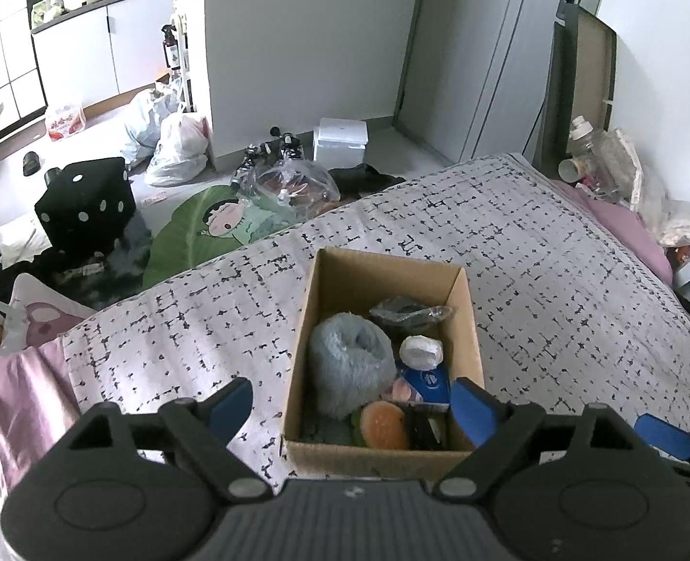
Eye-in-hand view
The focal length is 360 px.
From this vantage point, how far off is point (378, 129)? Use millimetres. Looks like 1669 mm.
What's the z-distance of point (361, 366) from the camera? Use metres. Roughly 0.292 m.
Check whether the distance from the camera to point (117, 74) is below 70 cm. no
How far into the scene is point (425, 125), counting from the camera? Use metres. Close to 1.540 m.
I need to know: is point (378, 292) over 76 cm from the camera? no
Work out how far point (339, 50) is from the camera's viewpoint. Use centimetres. Around 123.9 cm.
